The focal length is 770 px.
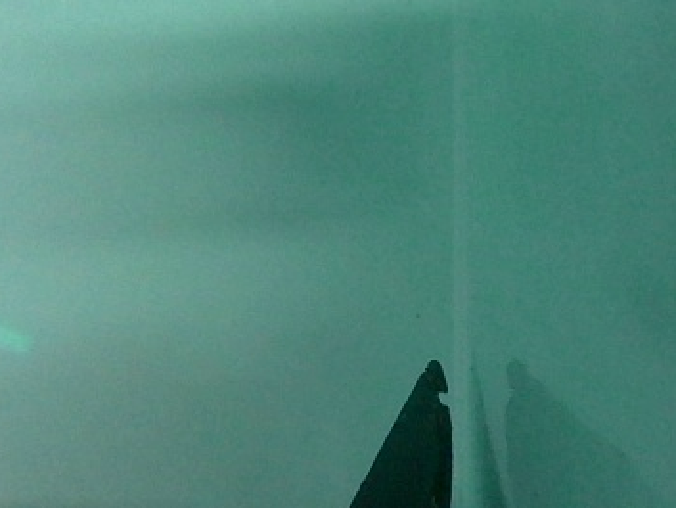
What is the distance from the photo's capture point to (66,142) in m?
0.129

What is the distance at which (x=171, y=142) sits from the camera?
0.127 m

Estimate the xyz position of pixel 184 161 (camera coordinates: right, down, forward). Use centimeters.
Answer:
(-2.5, -1.5, 12.7)

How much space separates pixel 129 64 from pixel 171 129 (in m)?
0.012

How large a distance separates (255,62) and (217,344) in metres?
0.048

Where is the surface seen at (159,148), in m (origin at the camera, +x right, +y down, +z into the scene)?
(-0.029, -0.017, 0.127)

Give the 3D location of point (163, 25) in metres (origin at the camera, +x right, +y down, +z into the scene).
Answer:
(-0.027, -0.036, 0.122)

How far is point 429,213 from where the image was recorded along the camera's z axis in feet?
0.402

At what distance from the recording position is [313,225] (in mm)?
126

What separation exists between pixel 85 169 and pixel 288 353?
0.150 ft

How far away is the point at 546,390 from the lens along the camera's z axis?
0.089m

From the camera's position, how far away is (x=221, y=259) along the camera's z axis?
13.0cm

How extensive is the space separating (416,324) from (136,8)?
6.8 centimetres

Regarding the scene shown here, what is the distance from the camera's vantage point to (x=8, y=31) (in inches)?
4.98

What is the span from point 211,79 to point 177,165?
15 mm

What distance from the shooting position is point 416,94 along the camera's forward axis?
119mm

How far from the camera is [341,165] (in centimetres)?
12.3
